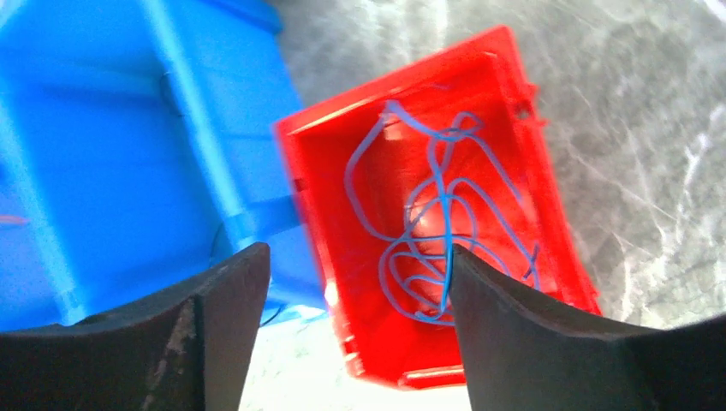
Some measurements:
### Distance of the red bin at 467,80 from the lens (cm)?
18.0

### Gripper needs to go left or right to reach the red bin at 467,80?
right

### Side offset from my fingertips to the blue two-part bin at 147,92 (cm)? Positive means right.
-18.1

